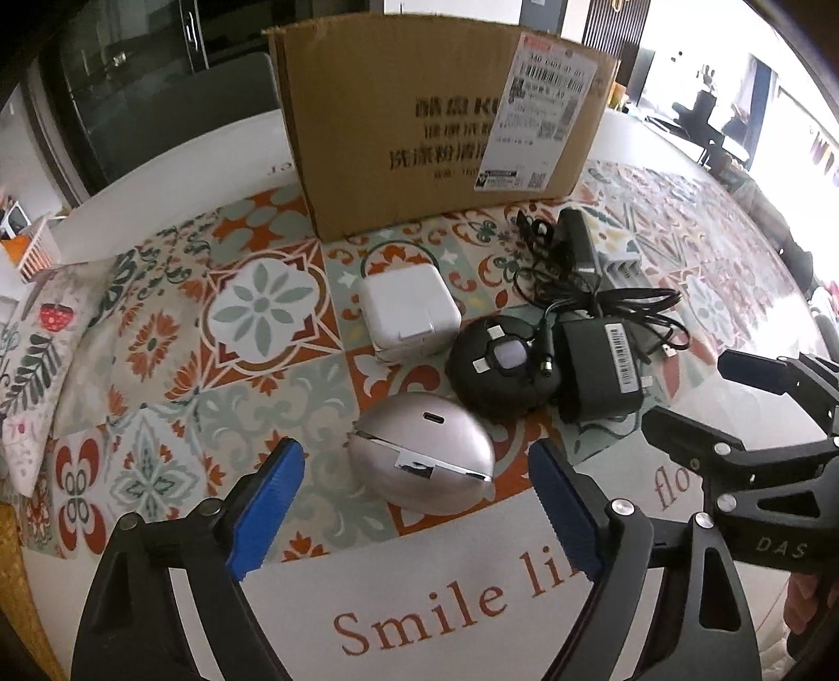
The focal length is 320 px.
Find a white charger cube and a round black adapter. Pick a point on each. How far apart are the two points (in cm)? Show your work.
White charger cube: at (409, 312), depth ≈ 15.5 cm
Round black adapter: at (498, 367), depth ≈ 14.4 cm
Offset in the image plane ≈ 4.9 cm
Depth offset = 15.5 - 14.4 = 1.1 cm
Distance = sqrt(offset in the image plane^2 + depth offset^2) = sqrt(4.9^2 + 1.1^2) = 5.0 cm
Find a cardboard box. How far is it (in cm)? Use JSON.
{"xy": [441, 116], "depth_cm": 15.0}
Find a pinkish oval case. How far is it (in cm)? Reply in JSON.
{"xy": [420, 461], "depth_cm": 12.1}
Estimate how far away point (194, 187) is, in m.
0.27
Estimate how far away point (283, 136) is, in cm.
31.8
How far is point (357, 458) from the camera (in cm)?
12.8
